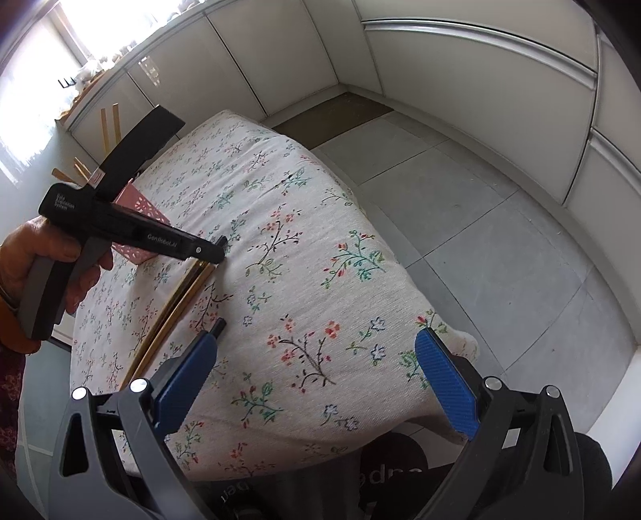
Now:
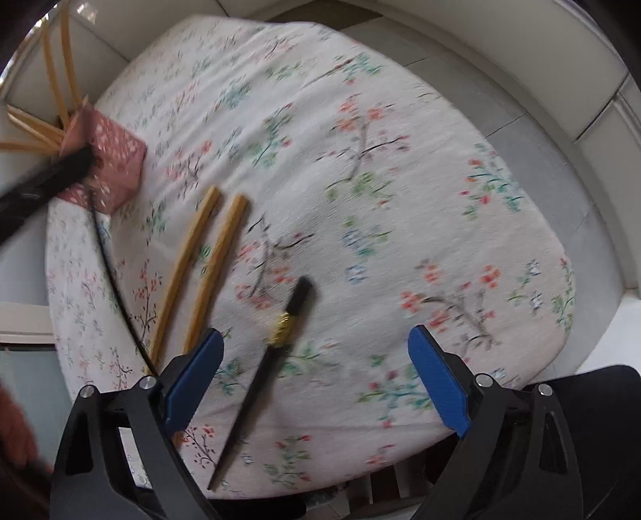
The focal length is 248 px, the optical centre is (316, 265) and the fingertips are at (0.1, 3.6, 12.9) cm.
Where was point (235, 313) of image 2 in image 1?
[186, 335]
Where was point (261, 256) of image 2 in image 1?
[206, 305]
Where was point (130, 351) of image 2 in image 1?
[125, 354]
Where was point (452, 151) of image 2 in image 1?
[328, 239]
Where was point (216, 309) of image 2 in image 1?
[177, 332]
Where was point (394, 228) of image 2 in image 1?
[273, 294]
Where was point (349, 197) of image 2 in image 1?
[256, 274]
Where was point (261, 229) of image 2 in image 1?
[211, 289]
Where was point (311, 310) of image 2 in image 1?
[222, 338]
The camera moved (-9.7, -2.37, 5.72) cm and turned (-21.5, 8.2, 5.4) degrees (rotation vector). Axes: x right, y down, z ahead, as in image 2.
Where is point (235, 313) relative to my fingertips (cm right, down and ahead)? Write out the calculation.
Same point in image 1: (186, 335)
Lens distortion: too large to triangulate
Depth by eye ≈ 13.4 cm
Right of the camera ≈ -4.6 cm
Down from the camera ≈ 2.7 cm
From the fingertips = (right, down, depth) - fingertips = (-4.6, 2.7, 13.4) - (0.1, 3.6, 12.9) = (-4.7, -0.9, 0.5) cm
Between the fingers? maybe
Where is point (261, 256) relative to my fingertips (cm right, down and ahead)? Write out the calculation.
Same point in image 1: (206, 305)
Lens distortion: too large to triangulate
Depth by eye ≈ 13.4 cm
Right of the camera = (x - centre x) · depth / focal length = (261 - 316) · 13.4 / 248 = -3.0 cm
Down from the camera = (y - centre y) · depth / focal length = (256 - 265) · 13.4 / 248 = -0.5 cm
From the fingertips = (right, down, depth) - fingertips = (-3.0, -0.5, 13.4) - (0.1, 3.6, 12.9) = (-3.1, -4.1, 0.5) cm
Between the fingers? no
